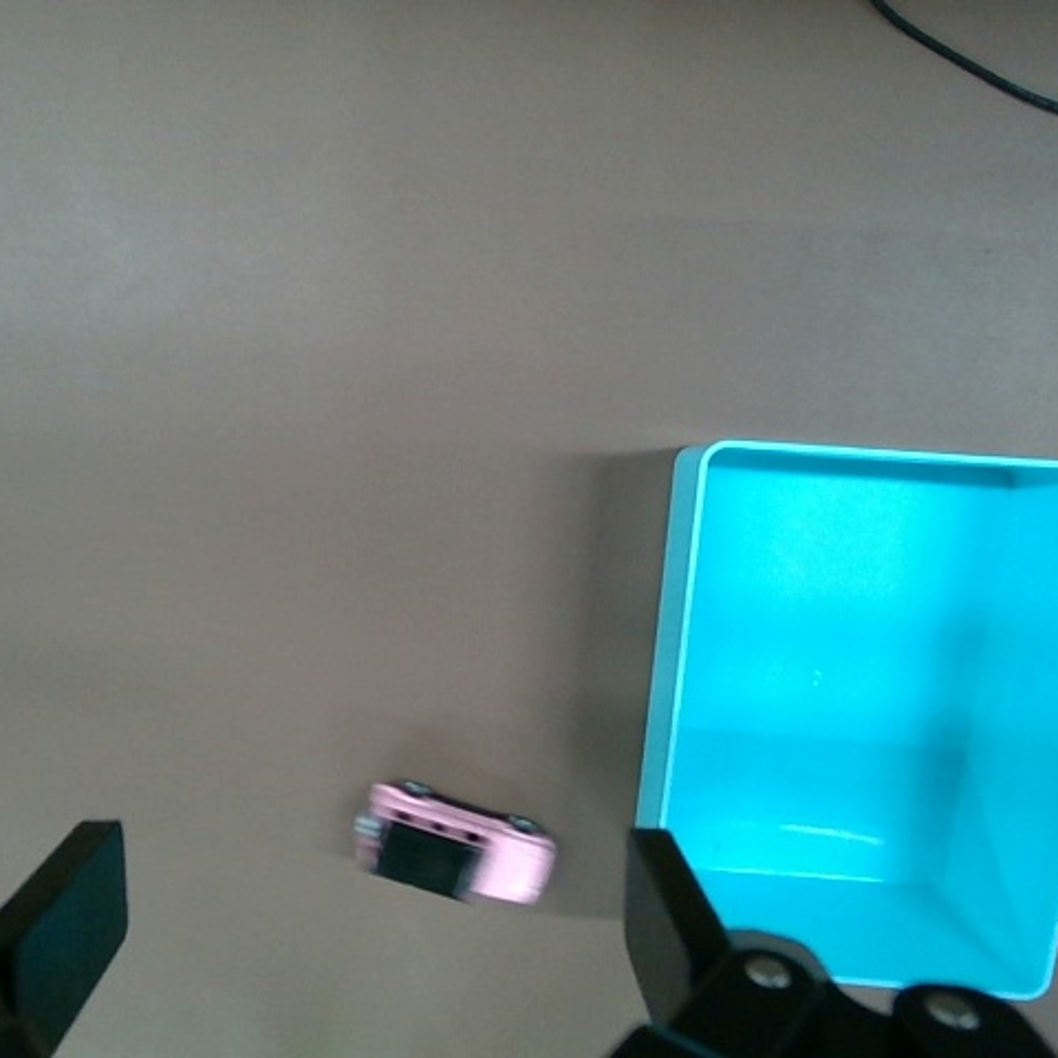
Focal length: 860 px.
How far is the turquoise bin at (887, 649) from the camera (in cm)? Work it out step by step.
Physical size ≈ 32.2 cm
Edges: (854, 981), (911, 453)
Size in the image = √((911 − 854)² + (981 − 453)²) = 531 px
Depth = focal length × physical size ÷ size in the image = 860 × 32.2 ÷ 531 = 52.2 cm
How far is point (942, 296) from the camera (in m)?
0.528
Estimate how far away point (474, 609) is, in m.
0.577
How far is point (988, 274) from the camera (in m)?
0.524
